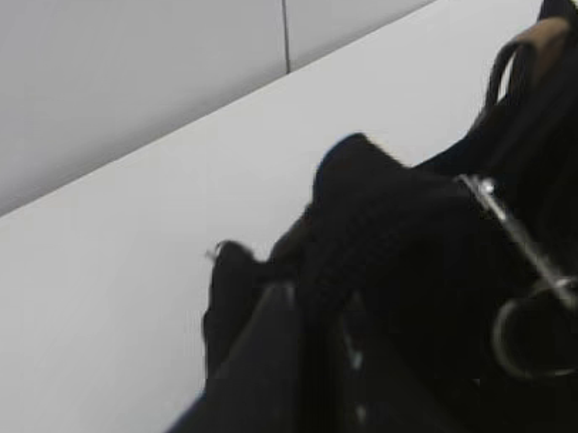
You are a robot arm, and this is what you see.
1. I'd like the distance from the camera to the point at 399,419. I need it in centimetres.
8.0 centimetres.
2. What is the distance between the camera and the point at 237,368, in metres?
0.091 metres.
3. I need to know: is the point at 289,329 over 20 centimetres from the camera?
No.
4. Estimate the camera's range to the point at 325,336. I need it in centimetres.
10.1 centimetres.
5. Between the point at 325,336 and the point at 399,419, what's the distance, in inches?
0.9 inches.
